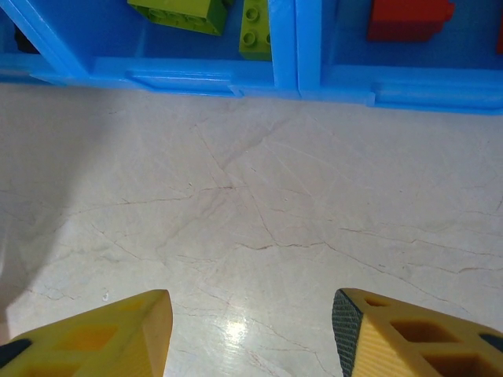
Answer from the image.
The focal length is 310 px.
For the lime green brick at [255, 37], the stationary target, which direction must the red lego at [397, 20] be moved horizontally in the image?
left
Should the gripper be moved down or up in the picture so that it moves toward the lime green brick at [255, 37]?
up
